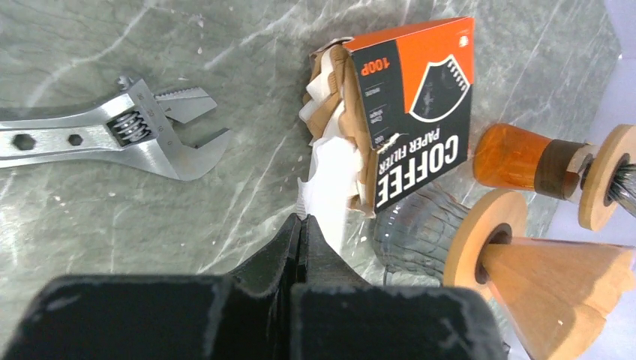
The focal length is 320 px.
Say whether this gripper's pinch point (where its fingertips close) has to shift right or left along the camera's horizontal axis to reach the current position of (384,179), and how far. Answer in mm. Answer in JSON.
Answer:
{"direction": "right", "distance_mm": 59}

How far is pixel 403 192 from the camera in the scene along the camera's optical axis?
0.283 m

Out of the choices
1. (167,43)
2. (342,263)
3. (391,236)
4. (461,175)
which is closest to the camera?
(342,263)

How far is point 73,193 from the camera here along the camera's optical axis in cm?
18.7

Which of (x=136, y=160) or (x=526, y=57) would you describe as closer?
(x=136, y=160)

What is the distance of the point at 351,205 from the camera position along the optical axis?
10.59 inches

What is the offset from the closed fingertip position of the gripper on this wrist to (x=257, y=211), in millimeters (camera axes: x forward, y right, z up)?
(113, -42, -6)

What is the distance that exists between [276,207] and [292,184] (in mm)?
24

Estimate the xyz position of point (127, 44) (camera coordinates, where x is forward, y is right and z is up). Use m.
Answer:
(0.182, -0.108, 0.078)

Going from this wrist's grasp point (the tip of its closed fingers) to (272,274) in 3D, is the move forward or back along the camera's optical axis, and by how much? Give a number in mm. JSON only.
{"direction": "back", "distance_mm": 70}

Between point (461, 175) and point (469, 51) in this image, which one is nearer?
point (469, 51)

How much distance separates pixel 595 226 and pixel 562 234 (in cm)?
46.1

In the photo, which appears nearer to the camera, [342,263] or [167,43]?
[342,263]

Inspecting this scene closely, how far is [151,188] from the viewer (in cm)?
21.1

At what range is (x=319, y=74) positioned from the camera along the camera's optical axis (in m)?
0.235

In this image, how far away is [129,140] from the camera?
0.185m

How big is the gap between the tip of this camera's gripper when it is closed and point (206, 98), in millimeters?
107

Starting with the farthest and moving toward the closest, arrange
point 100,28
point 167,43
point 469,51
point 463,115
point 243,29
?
point 463,115 > point 469,51 > point 243,29 > point 167,43 > point 100,28

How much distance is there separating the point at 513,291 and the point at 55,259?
312 millimetres

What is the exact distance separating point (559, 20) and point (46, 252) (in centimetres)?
64.9

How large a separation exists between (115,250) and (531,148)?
17.30 inches

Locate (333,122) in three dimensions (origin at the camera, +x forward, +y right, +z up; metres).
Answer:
(0.235, 0.012, 0.043)

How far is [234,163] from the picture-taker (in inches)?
9.42

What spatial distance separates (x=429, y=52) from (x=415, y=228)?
0.518 feet

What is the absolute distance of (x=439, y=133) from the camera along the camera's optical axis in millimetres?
283

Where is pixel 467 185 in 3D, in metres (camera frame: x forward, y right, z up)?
(0.449, 0.209, -0.005)

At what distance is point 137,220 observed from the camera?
0.211 metres
